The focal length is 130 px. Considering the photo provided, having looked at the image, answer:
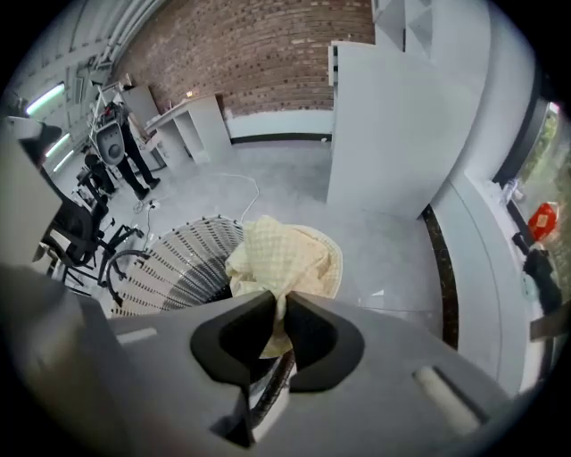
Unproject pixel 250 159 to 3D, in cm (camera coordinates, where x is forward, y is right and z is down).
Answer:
(129.5, -32.3, -70.7)

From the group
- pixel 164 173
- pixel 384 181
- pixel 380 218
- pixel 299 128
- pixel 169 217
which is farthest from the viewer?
pixel 164 173

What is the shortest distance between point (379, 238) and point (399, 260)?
147 mm

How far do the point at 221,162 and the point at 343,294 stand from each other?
161.4cm

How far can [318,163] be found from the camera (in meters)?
1.081

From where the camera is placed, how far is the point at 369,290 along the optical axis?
48.7 centimetres

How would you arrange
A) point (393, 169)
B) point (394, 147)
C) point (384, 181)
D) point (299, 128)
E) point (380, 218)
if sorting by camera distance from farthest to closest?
point (299, 128)
point (380, 218)
point (384, 181)
point (393, 169)
point (394, 147)

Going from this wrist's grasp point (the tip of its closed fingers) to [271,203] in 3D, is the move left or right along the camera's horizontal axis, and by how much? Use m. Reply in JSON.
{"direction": "left", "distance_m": 0.056}

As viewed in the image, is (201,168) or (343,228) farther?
(201,168)

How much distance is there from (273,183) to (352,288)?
0.842 meters

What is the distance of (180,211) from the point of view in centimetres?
95.4

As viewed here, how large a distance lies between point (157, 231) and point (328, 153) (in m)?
1.681

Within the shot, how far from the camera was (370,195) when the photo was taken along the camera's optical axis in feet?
2.071

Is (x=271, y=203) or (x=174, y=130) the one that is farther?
(x=174, y=130)

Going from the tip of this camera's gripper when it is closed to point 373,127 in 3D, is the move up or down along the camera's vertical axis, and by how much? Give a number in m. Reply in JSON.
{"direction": "up", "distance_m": 0.435}

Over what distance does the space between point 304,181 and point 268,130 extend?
3.444ft

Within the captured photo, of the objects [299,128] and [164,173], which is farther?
[164,173]

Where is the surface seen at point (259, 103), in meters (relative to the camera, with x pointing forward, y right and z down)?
(1.220, -0.256, -1.418)

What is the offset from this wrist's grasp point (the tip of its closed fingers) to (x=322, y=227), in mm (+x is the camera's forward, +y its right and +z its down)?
(599, 226, -56)

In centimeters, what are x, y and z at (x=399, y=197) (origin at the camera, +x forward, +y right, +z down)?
(56.6, 61.2, -15.6)

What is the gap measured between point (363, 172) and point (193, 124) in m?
1.786

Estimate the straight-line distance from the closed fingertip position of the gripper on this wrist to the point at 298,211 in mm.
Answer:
705

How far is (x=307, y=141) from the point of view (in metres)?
1.407

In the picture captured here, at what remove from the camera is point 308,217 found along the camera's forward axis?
757mm

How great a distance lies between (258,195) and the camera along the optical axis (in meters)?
0.919

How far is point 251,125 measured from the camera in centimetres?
144.3

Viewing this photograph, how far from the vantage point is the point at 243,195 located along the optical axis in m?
0.944
